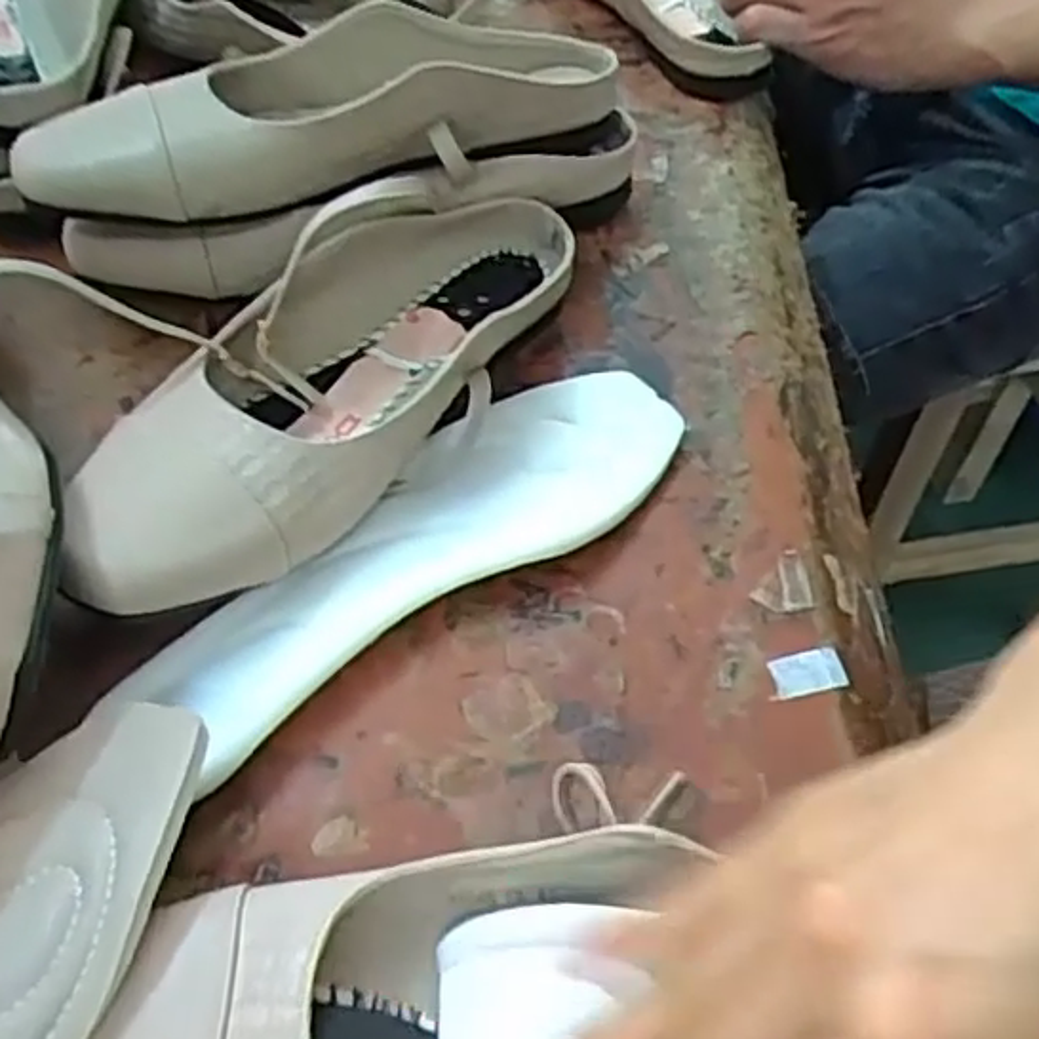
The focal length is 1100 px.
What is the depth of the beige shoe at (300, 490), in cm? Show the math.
Edge pixels: (509, 199), (100, 611)
True span parallel to the image plane: about 22.0 cm
Apparent span = sqrt((509 - 100)^2 + (611 - 199)^2) = 581 px
Depth = focal length * true span / apparent span = 1100 * 22.0 / 581 = 41.7 cm
